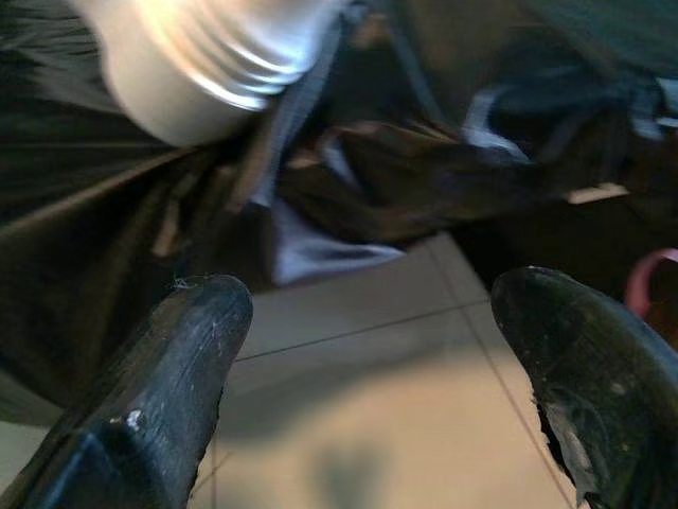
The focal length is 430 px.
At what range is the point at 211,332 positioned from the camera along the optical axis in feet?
0.251

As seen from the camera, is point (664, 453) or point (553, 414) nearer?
point (664, 453)

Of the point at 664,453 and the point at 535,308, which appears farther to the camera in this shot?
the point at 535,308

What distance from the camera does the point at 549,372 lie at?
0.078 meters

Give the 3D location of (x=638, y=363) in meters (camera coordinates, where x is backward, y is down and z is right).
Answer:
(-0.062, 0.016, 0.044)

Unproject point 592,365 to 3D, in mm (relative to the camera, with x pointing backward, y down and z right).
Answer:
(-68, 19, 41)

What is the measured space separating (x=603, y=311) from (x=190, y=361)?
0.220 feet

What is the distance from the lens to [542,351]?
0.262 ft

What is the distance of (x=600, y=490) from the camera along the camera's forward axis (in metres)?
0.067

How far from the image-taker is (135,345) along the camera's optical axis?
2.78 inches

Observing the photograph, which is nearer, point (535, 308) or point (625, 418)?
point (625, 418)

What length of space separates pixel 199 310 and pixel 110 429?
26 millimetres

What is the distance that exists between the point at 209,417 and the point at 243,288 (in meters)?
0.030

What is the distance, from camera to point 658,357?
61 mm

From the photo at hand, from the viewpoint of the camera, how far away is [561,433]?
0.078m

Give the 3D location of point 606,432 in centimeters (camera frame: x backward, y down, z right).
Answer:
(-6.6, 2.8, 4.2)

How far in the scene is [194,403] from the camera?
7.0cm

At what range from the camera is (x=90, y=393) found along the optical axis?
63 millimetres

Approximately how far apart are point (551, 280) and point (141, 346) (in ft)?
0.255
